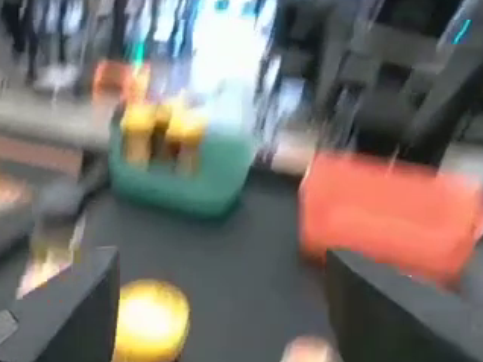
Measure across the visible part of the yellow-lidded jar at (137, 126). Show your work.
Physical size ≈ 8.7 cm
Opposite edges: (137, 105), (137, 165)
Size in pixels = 165 - 105 = 60 px
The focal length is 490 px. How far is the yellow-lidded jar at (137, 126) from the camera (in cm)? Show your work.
Distance = focal length × physical size / size in pixels = 490 × 8.7 / 60 = 71.0 cm
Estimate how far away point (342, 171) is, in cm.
68.6
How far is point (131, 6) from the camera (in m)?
4.28
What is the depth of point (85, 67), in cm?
448.1
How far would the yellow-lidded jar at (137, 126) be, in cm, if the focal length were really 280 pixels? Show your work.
Distance = focal length × physical size / size in pixels = 280 × 8.7 / 60 = 40.6 cm
